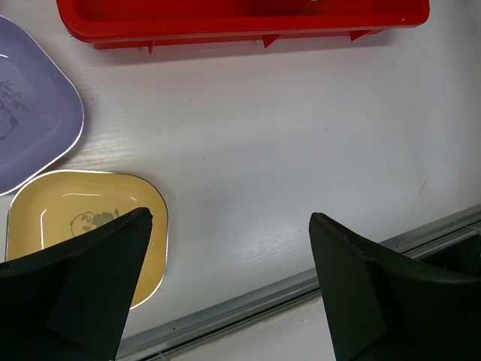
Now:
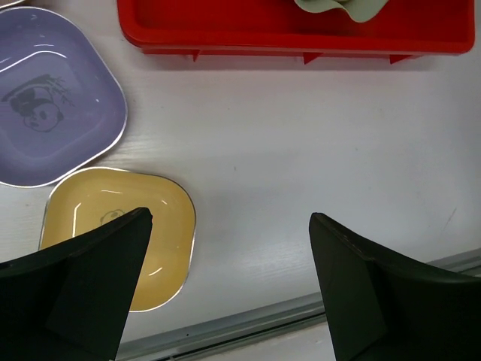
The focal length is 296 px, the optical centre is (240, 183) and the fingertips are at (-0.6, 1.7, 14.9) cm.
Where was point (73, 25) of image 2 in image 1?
[15, 24]
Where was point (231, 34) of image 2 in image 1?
[182, 21]
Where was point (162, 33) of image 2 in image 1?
[108, 26]
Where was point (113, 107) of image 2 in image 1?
[70, 108]
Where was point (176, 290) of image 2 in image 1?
[156, 286]
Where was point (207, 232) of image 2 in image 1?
[182, 226]
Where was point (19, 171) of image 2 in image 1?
out of view
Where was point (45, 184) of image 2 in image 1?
[5, 193]
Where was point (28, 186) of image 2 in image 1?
out of view
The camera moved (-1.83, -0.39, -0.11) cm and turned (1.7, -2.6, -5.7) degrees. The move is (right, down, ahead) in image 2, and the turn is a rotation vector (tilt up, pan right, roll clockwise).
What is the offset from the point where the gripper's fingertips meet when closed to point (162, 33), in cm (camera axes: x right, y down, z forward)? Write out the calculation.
Same point in image 1: (108, 26)
Lens distortion: small
Without the rotation = (108, 26) rotated by (-1.7, 2.6, 5.7) degrees = (141, 28)
Shift in x = 141 - 162 = -21 px
Pixels from centre = 141 - 240 = -99 px
Depth = (focal length * move right - pixels from centre * move ahead) / shift = (296 * (-1.83) - (-99) * (-0.11)) / (-21) = (-541.68 - 10.89) / (-21) = -552.57 / (-21) = 26.3 cm
Right of the camera = (x - centre x) * depth / focal length = (162 - 240) * 26.3 / 296 = -6.9 cm
Down from the camera = (y - centre y) * depth / focal length = (33 - 183) * 26.3 / 296 = -13.3 cm
Offset = (right, down, depth) - fingertips = (-6.9, -13.3, 26.3) - (-0.6, 1.7, 14.9) = (-6.3, -15.0, 11.4) cm
Is that point where the fingertips would close? no
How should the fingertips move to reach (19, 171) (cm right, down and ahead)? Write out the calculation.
Same point in image 1: out of view, so can't triangulate
Estimated depth ≈ 28.0 cm
Right of the camera ≈ -21.2 cm
Down from the camera ≈ -1.1 cm
Offset = (right, down, depth) - fingertips = (-21.2, -1.1, 28.0) - (-0.6, 1.7, 14.9) = (-20.6, -2.8, 13.1) cm
Is that point where the fingertips would close? no
